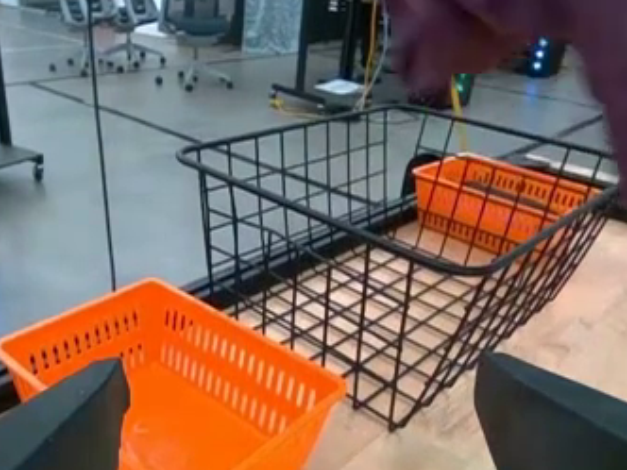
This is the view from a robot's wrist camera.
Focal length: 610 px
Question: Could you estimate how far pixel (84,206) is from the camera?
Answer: Approximately 2453 mm.

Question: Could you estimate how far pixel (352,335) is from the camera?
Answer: Approximately 435 mm.

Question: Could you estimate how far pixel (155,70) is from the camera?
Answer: Approximately 4473 mm.

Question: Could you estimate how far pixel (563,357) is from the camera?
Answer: Approximately 448 mm.

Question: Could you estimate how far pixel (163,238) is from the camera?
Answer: Approximately 2214 mm.

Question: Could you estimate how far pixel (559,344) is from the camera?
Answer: Approximately 464 mm.

